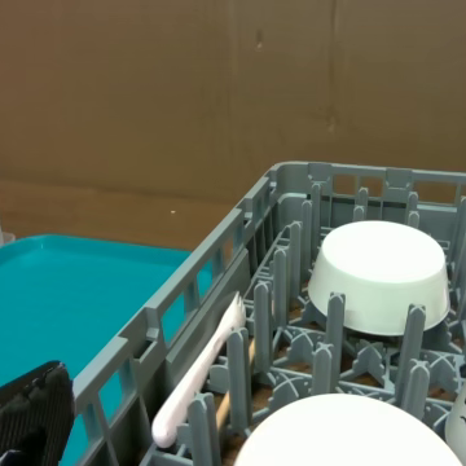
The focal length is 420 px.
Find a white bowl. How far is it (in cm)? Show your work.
Location: (382, 264)
Endpoints: (311, 278), (447, 278)
Apparent span = 447 - 311 = 136 px
Real span ≈ 10.4 cm
Depth = focal length · real span / apparent span = 420 · 10.4 / 136 = 32.1 cm
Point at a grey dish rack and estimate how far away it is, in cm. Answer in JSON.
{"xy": [316, 357], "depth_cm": 23.2}
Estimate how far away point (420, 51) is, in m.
0.512
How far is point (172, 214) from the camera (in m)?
0.644
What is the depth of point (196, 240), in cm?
56.5
